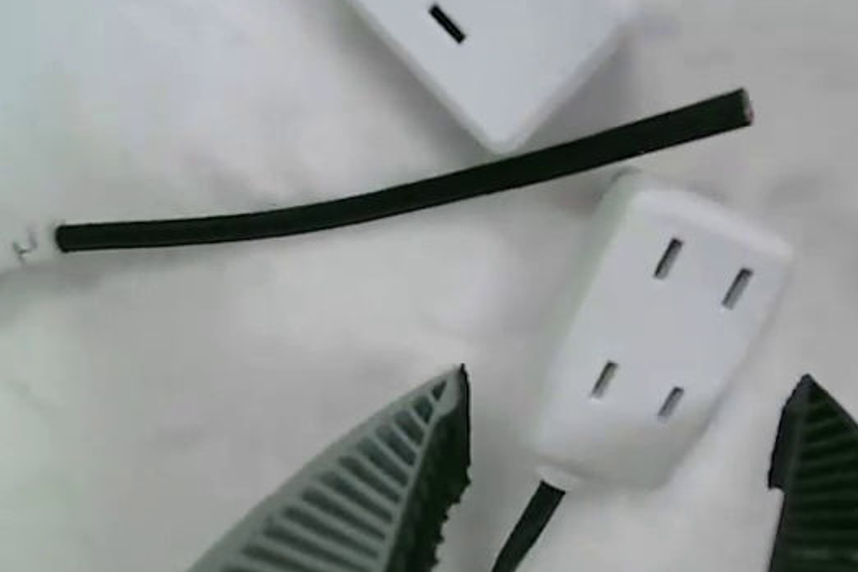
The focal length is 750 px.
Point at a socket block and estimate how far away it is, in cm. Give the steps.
Position in the image: (664, 332)
Endpoints: (562, 314), (728, 385)
Apparent size = sqrt((728 - 562)**2 + (385 - 314)**2) = 181 px
Physical size ~ 3.2 cm
Distance from the camera = focal length * physical size / apparent size = 750 * 3.2 / 181 = 13.3 cm
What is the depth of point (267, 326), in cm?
13.7
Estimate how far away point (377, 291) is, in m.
0.13
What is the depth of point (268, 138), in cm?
12.4
